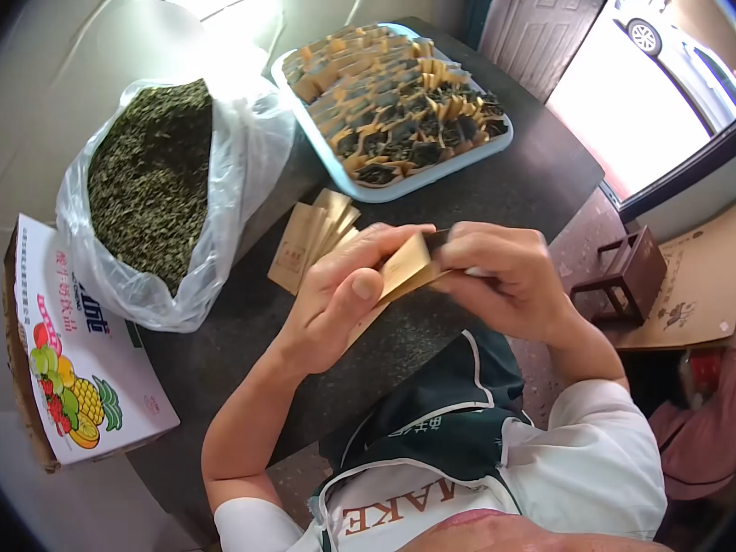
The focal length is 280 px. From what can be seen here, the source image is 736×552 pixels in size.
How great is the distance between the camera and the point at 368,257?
0.616 ft

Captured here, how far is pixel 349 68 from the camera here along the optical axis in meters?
0.32

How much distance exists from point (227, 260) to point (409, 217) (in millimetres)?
242

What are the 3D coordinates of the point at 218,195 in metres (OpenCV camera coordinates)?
(-0.148, -0.077, 0.241)

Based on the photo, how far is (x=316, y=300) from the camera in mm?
186

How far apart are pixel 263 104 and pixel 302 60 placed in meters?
0.15

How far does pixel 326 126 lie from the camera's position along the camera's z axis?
301 millimetres

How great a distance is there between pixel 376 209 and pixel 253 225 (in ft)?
0.56

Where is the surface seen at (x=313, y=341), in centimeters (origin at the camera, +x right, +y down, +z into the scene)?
(-3.4, 4.1, 17.2)

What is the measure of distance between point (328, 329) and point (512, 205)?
1.145 feet

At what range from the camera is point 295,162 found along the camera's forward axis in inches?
12.74

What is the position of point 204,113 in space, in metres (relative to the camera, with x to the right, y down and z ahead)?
(-0.215, -0.209, 0.277)

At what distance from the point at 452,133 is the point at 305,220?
21.7 centimetres

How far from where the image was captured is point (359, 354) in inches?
13.72

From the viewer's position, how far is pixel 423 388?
0.41m

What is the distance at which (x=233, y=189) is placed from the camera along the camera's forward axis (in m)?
0.24

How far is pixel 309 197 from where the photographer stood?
38.1 cm

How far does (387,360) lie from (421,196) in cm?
22.9
